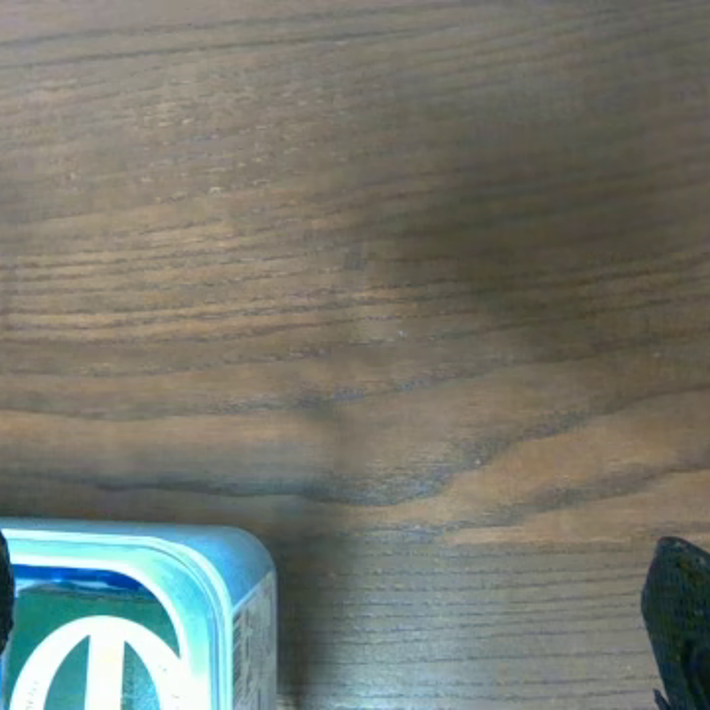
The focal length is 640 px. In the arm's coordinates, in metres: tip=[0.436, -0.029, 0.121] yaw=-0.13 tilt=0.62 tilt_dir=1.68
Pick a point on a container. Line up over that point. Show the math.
Container: at (146, 604)
Spot straight below the gripper: (391, 517)
Gap right in the image ≈ -0.064 m
Gap up in the image ≈ -0.021 m
Image right, in the arm's axes = (cos(yaw), sin(yaw)) = (cos(-0.13), sin(-0.13)) = (0.992, -0.130)
Image up, in the arm's axes = (-sin(yaw), cos(yaw)) = (0.130, 0.992)
Move = gap right * image right + gap up * image up = -0.064 * (0.992, -0.130) + (-0.021) * (0.130, 0.992) = (-0.066, -0.013) m
New position = tip + move = (0.436, -0.029) + (-0.066, -0.013) = (0.370, -0.042) m
Distance to move = sqrt((-0.066)^2 + (-0.013)^2) = 0.067 m
Lined up already (within 0.02 m)? 0.067 >= 0.02, so no
